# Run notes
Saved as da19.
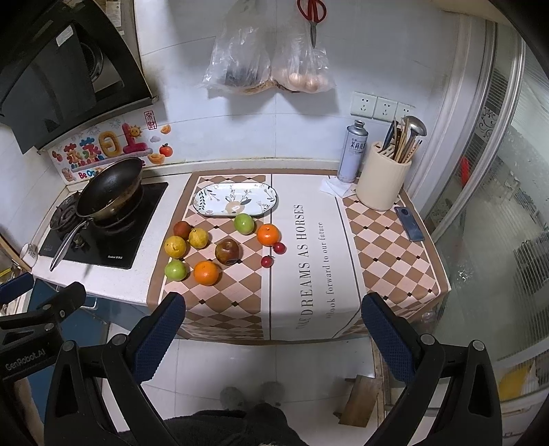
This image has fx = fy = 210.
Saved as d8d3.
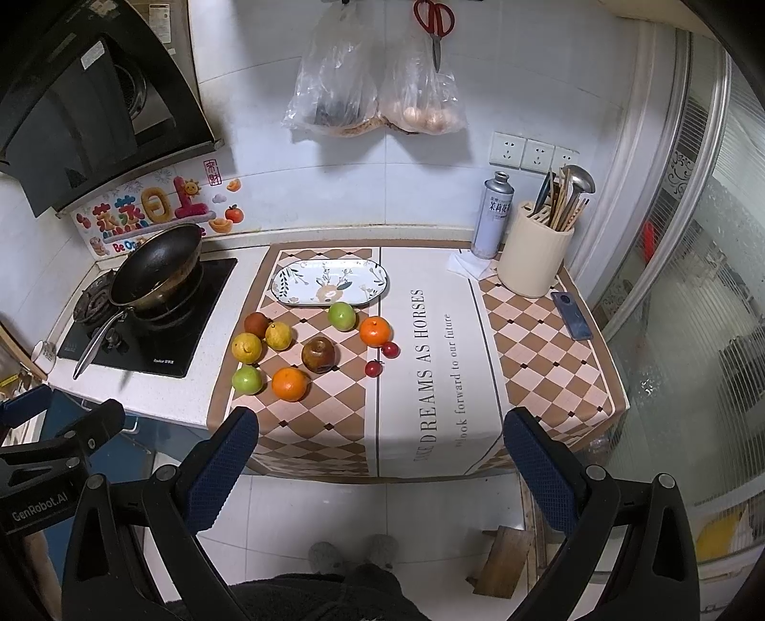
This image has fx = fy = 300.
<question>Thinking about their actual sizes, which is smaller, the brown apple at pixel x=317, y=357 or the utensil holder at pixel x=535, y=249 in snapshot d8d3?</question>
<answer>brown apple</answer>
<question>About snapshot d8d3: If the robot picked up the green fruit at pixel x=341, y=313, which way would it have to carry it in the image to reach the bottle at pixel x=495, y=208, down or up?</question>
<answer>up</answer>
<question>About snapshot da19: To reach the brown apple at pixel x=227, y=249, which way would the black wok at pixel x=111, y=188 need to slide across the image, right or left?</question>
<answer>right</answer>
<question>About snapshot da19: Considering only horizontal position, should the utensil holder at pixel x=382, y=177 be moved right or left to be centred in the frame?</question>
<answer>left</answer>
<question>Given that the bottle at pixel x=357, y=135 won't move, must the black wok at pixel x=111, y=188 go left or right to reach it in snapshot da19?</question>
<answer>right</answer>
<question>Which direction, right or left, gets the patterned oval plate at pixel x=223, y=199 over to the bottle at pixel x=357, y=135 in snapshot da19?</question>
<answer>right</answer>
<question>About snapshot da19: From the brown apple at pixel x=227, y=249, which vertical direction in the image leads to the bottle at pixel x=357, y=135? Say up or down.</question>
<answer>up</answer>
